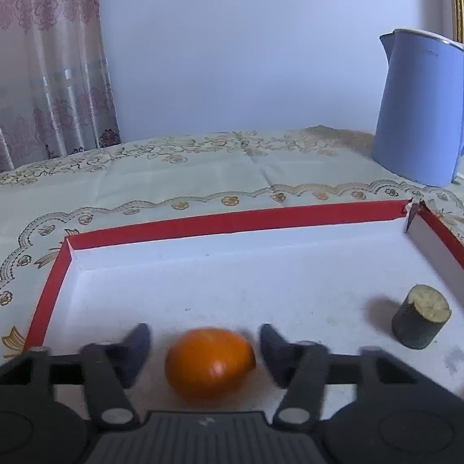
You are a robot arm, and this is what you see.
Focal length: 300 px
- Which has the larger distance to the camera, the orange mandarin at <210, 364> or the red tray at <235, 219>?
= red tray
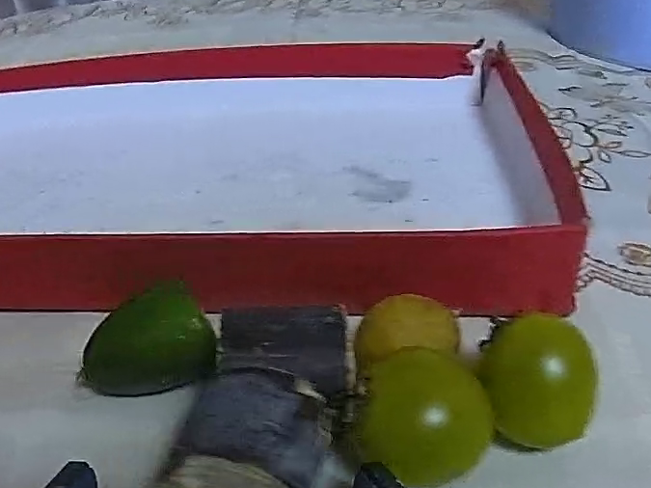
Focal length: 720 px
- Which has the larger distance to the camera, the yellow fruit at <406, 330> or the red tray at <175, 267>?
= red tray
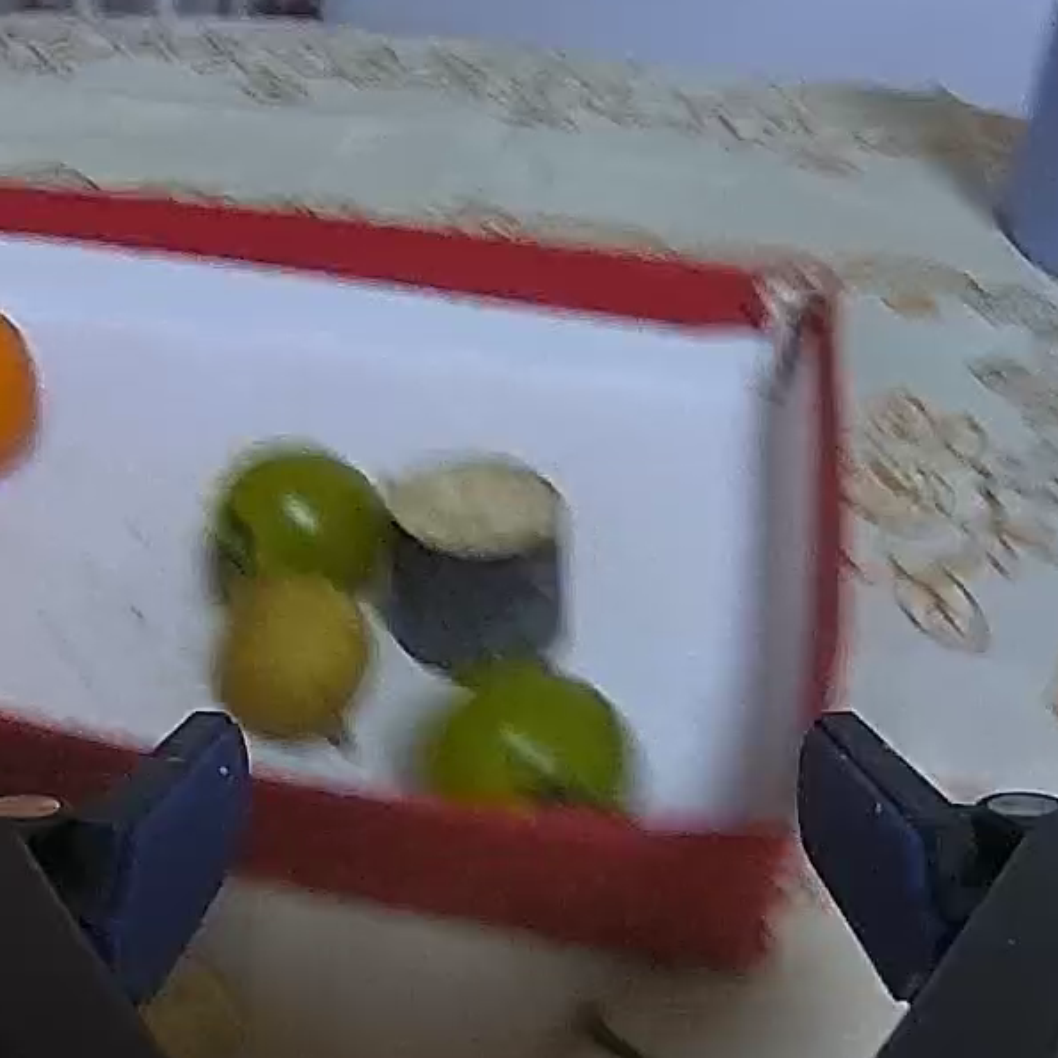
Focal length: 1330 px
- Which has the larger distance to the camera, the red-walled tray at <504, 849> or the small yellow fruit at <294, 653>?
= small yellow fruit
